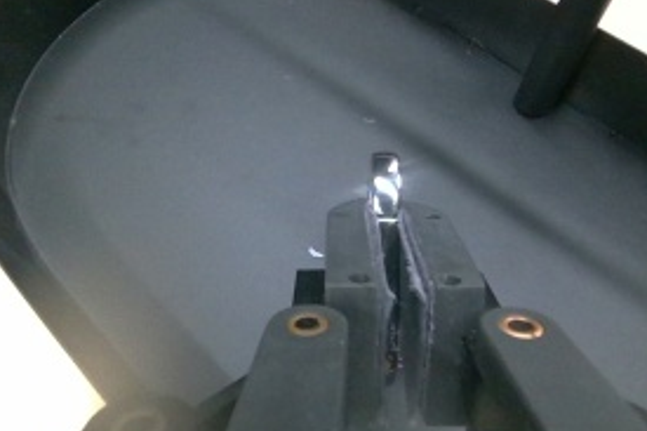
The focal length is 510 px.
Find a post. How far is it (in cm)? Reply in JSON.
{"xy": [575, 27], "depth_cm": 13.5}
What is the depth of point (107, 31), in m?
0.188
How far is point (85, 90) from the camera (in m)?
0.176
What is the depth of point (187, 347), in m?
0.138
